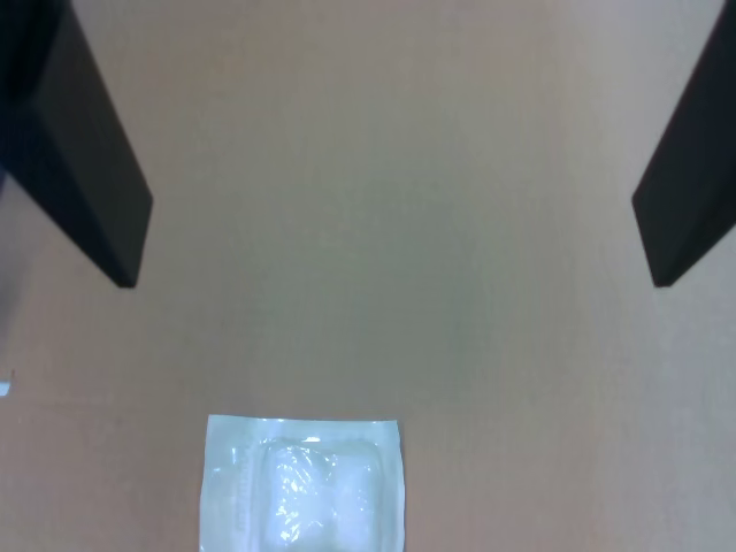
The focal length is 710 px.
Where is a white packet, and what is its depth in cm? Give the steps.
Position in the image: (290, 485)
Endpoints: (202, 483), (403, 483)
Size in the image = 403 - 202 = 201 px
Real size ≈ 8.7 cm
Distance = focal length · real size / size in the image = 710 · 8.7 / 201 = 30.7 cm
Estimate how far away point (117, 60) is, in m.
0.421
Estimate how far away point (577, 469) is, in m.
0.323
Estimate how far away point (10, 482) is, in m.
0.311
